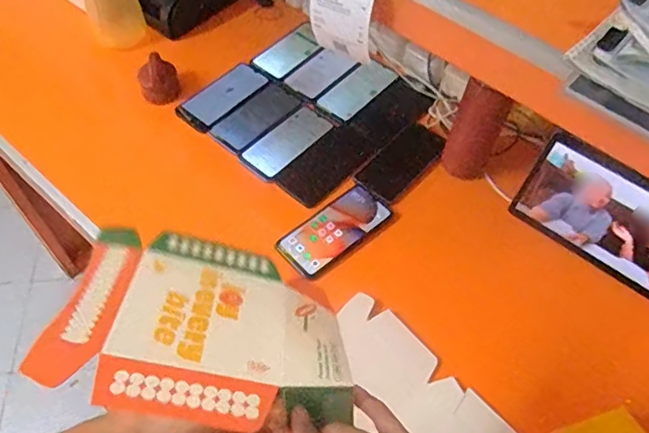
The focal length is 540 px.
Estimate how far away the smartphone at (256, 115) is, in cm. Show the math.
Edges: (221, 144), (290, 91)
Real size across the view: about 14.7 cm
Apparent size = sqrt((290 - 221)^2 + (144 - 91)^2) = 87 px
Depth = focal length * real size / apparent size = 540 * 14.7 / 87 = 91.2 cm
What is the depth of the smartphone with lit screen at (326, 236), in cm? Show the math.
Edges: (289, 263), (377, 197)
Real size across the view: about 16.1 cm
Apparent size = sqrt((377 - 289)^2 + (263 - 197)^2) = 110 px
Depth = focal length * real size / apparent size = 540 * 16.1 / 110 = 79.0 cm
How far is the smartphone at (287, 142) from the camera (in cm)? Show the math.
Edges: (251, 170), (320, 115)
Real size across the view: about 14.4 cm
Apparent size = sqrt((320 - 251)^2 + (170 - 115)^2) = 88 px
Depth = focal length * real size / apparent size = 540 * 14.4 / 88 = 88.4 cm
